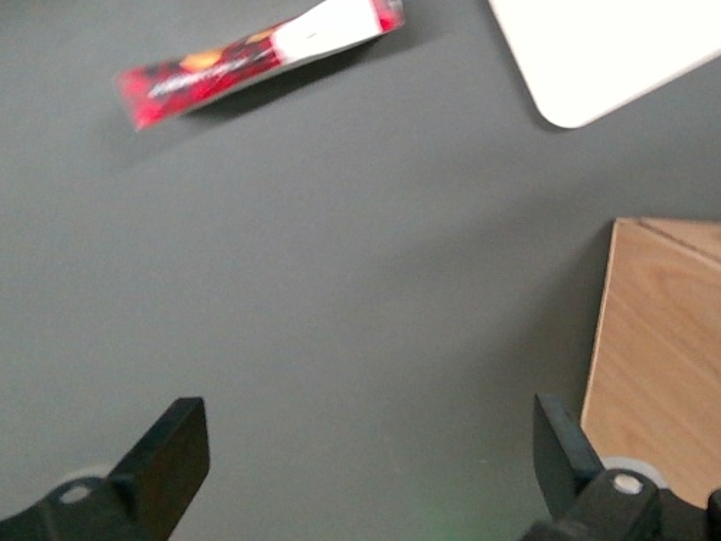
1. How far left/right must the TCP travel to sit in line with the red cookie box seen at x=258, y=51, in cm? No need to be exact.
9 centimetres left
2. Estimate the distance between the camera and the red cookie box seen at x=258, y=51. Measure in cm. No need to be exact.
40 centimetres
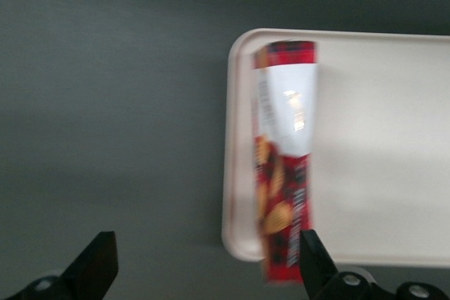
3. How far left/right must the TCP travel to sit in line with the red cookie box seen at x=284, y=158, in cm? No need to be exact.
6 centimetres right
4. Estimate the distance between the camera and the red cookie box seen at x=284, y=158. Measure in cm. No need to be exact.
28 centimetres
